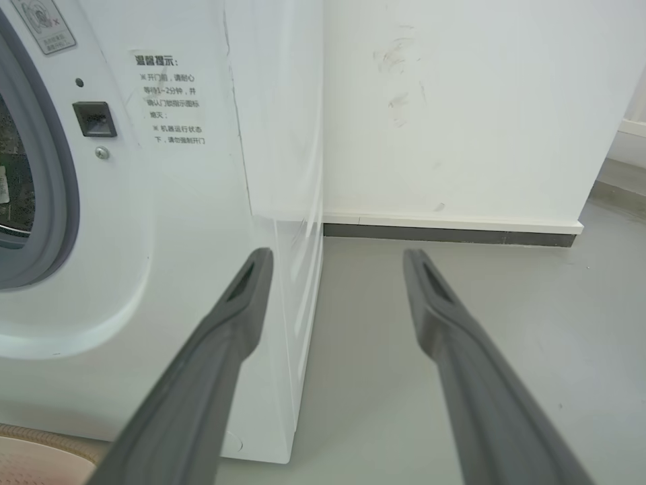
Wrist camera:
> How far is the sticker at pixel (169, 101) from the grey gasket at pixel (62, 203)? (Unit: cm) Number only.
14.3
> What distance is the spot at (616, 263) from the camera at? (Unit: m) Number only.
0.831
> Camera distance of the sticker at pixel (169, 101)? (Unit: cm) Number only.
18.4
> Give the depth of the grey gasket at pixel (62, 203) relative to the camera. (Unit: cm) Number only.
25.4
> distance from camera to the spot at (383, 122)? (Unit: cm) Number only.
77.1
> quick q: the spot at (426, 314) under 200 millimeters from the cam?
Yes
